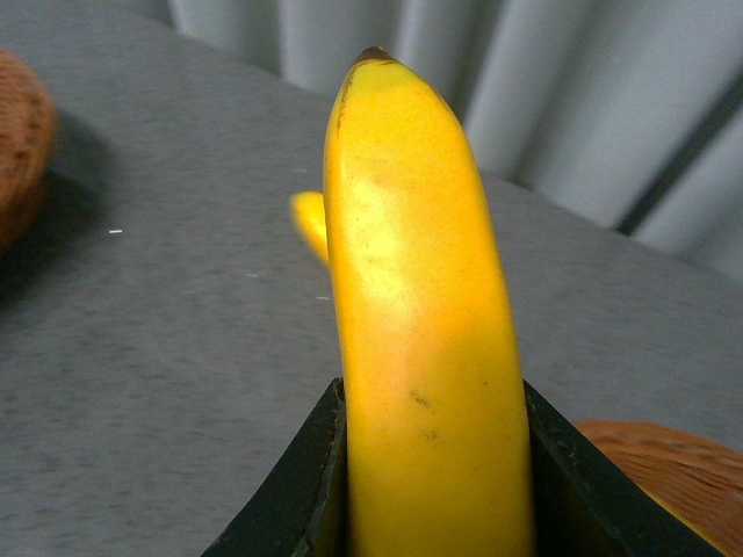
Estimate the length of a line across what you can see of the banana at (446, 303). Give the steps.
Real size ≈ 3.0 cm
Endpoints: (338, 322), (507, 293)
Apparent size = √((507 − 338)² + (322 − 293)²) = 171 px
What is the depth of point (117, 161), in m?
0.374
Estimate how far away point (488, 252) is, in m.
0.080
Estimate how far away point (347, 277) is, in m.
0.079
